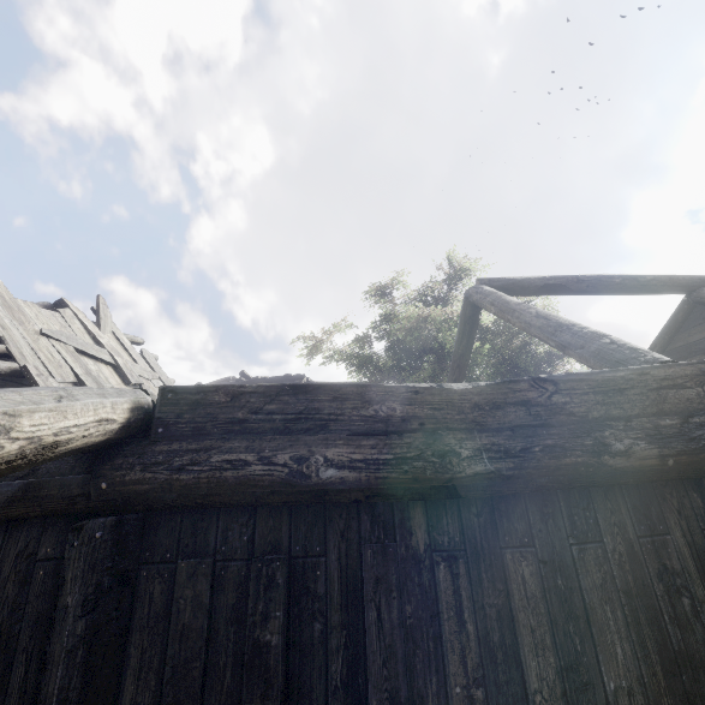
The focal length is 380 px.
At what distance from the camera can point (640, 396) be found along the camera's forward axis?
116 inches

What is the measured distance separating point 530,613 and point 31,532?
3262 millimetres

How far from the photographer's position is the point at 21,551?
8.32 ft

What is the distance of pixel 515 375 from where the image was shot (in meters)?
15.5

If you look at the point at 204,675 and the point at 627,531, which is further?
the point at 627,531

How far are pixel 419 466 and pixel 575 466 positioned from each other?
3.62 ft

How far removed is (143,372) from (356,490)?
7366 millimetres

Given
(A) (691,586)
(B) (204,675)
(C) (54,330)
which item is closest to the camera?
(B) (204,675)

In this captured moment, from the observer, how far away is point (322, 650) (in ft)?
7.95

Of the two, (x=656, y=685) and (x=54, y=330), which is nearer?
(x=656, y=685)

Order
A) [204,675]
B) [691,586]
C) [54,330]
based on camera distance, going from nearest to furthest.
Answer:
[204,675], [691,586], [54,330]

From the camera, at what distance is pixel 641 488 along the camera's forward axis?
276cm

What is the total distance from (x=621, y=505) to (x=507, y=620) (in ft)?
3.72

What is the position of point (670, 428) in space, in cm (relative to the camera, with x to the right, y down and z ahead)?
(234, 56, 281)

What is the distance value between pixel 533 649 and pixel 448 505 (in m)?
0.95

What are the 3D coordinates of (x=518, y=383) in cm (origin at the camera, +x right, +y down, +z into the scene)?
(129, 24, 296)

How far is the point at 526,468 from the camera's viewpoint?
2.69 meters

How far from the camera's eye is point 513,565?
259cm

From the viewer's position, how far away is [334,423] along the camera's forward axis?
2.87 metres

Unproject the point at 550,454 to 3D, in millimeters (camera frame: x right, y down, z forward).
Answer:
(1404, 722, 2717)

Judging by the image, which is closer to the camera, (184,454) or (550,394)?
(184,454)

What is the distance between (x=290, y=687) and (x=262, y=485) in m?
1.15

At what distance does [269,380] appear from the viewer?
2439cm
